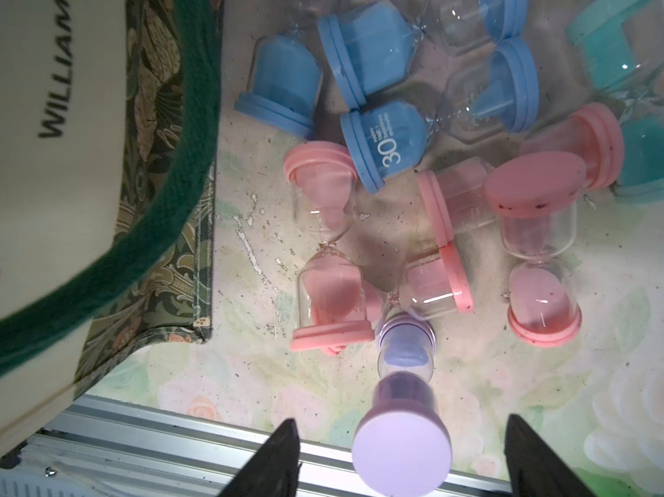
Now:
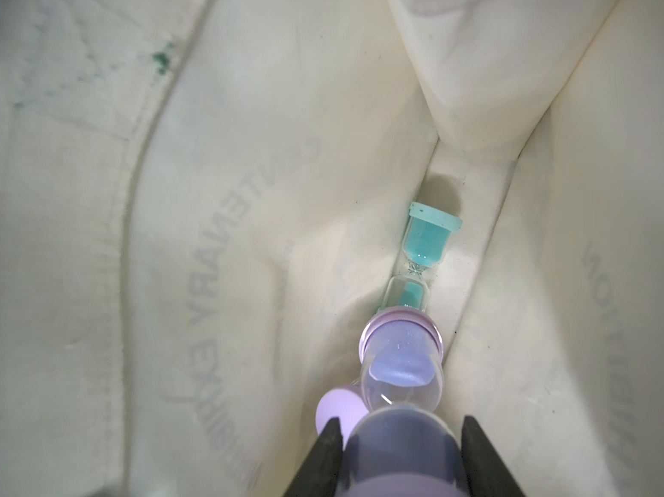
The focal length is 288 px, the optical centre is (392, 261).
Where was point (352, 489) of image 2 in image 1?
moved
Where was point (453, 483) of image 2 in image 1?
moved
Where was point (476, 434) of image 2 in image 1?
on the gripper
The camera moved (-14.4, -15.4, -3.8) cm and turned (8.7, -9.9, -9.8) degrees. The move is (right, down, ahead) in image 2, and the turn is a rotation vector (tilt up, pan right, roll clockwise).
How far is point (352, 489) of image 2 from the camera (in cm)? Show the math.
Same point in image 1: it moved, so can't triangulate
Depth by eye ~ 6.4 cm
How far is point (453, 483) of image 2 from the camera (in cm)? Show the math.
Same point in image 1: it moved, so can't triangulate
Depth by eye ~ 7.2 cm
